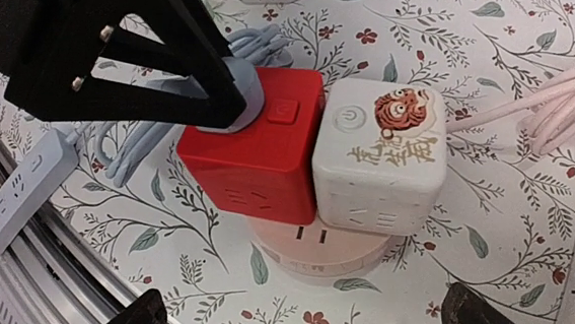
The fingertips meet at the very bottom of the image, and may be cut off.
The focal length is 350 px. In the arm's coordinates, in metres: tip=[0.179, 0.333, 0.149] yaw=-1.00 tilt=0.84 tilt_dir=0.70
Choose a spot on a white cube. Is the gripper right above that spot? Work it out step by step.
White cube: at (380, 152)
Where the gripper would land: (333, 286)
Offset right in the image ≈ 0.028 m
Offset up in the image ≈ 0.057 m
Image right, in the arm's axes = (cos(yaw), sin(yaw)) = (cos(-1.00), sin(-1.00)) = (0.540, -0.841)
Image up, in the arm's axes = (-sin(yaw), cos(yaw)) = (0.841, 0.540)
Move = offset right × image right + offset up × image up = 0.028 × (0.540, -0.841) + 0.057 × (0.841, 0.540) = (0.063, 0.007) m
Goal = tip + move = (0.179, 0.333) + (0.063, 0.007) = (0.242, 0.340) m
Distance to move = √(0.063² + 0.007²) = 0.063 m
Lined up (within 0.02 m)? 0.063 ≥ 0.02, so no
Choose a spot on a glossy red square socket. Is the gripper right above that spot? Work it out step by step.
Glossy red square socket: at (254, 171)
Where the gripper would land: (333, 286)
Offset right in the image ≈ -0.024 m
Offset up in the image ≈ 0.053 m
Image right, in the arm's axes = (cos(yaw), sin(yaw)) = (cos(-1.00), sin(-1.00)) = (0.540, -0.841)
Image up, in the arm's axes = (-sin(yaw), cos(yaw)) = (0.841, 0.540)
Move = offset right × image right + offset up × image up = -0.024 × (0.540, -0.841) + 0.053 × (0.841, 0.540) = (0.032, 0.049) m
Goal = tip + move = (0.179, 0.333) + (0.032, 0.049) = (0.211, 0.382) m
Distance to move = √(0.032² + 0.049²) = 0.059 m
Lined up (within 0.02 m)? 0.059 ≥ 0.02, so no
